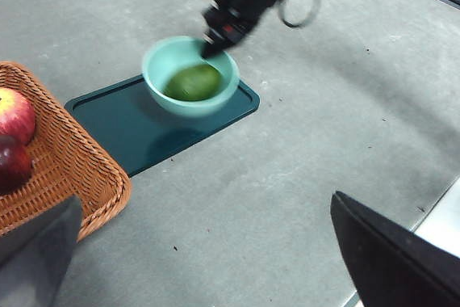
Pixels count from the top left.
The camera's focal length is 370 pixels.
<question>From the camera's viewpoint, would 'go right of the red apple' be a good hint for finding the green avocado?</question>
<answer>yes</answer>
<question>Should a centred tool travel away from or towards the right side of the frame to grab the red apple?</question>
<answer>away from</answer>
